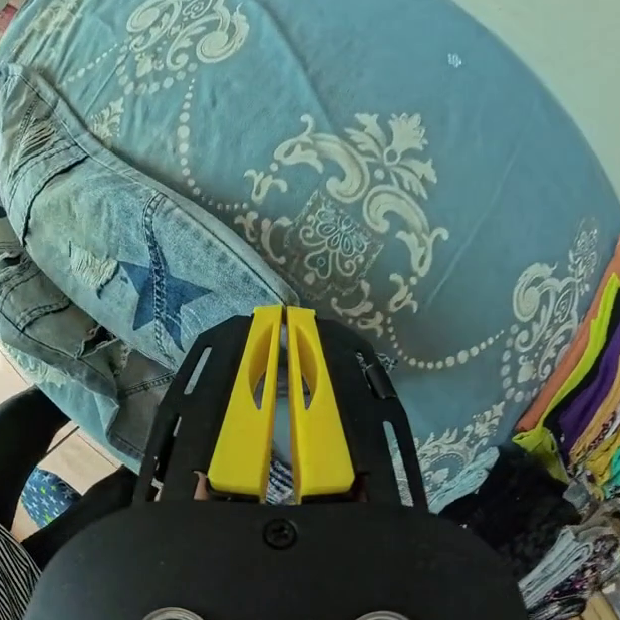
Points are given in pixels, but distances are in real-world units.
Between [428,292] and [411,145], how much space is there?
178mm

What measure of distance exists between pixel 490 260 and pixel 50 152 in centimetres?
61.9

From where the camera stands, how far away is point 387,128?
290 mm

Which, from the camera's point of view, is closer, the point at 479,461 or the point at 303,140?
the point at 303,140

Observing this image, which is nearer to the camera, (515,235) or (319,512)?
(319,512)

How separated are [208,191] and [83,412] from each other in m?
0.381

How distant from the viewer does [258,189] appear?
300 millimetres

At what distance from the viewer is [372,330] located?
0.339 meters

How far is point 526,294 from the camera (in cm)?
33.8

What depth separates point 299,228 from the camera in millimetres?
312

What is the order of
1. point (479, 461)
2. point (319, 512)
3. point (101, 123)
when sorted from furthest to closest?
point (479, 461)
point (101, 123)
point (319, 512)

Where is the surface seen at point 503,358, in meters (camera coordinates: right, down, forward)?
(0.284, 0.068, 0.356)

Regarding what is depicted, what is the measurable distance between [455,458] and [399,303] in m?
0.281

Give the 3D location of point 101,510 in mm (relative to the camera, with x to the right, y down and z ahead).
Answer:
(-374, 370, 343)

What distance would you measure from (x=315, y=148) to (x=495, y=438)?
502 mm

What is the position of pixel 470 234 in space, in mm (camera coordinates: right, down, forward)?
(203, -95, 319)

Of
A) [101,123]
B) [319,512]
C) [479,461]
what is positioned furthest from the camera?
[479,461]

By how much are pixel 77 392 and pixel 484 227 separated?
623mm

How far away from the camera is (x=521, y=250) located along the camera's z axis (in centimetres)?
32.5

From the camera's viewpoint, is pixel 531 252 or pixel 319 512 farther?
pixel 531 252

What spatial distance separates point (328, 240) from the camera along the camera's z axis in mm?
317

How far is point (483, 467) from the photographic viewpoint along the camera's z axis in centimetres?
36.4

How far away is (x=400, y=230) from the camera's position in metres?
0.317
